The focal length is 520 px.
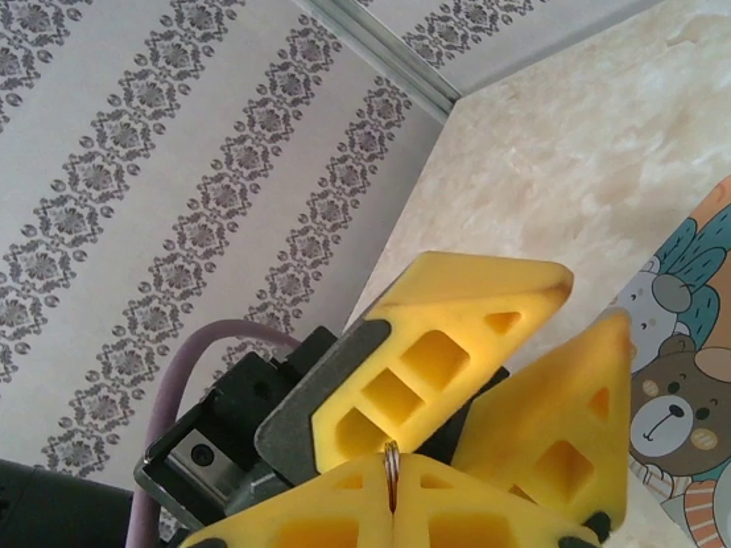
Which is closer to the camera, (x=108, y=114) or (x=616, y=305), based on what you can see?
(x=616, y=305)

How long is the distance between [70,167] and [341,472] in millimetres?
645

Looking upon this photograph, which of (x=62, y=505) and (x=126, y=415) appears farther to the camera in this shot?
(x=126, y=415)

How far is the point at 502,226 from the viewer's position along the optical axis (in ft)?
1.605

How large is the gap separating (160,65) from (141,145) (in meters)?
0.103

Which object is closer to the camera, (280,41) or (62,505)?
(62,505)

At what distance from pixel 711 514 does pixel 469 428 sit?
0.334 feet

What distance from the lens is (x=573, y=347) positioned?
0.366 feet

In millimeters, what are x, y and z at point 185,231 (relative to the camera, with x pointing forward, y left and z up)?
(665, 227, 53)

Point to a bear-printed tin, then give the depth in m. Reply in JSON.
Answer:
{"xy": [722, 403], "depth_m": 0.180}

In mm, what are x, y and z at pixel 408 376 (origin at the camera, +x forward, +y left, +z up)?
(101, -8, -20)

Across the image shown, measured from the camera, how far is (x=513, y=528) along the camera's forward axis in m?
0.065

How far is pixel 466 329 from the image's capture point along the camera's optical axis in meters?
0.099

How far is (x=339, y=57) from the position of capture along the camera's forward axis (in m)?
0.747

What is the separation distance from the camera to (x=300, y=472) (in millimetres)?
108

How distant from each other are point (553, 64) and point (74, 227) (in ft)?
1.881

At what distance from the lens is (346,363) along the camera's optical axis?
104 mm

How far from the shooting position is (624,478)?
9.9 cm

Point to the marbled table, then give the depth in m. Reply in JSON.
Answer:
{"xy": [597, 124], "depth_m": 0.445}
